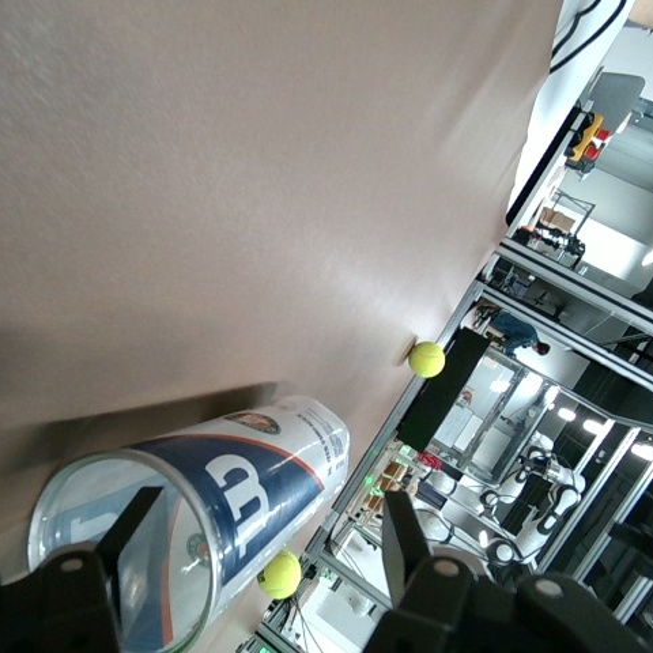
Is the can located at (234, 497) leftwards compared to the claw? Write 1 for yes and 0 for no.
1
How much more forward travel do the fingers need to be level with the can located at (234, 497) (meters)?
0.031
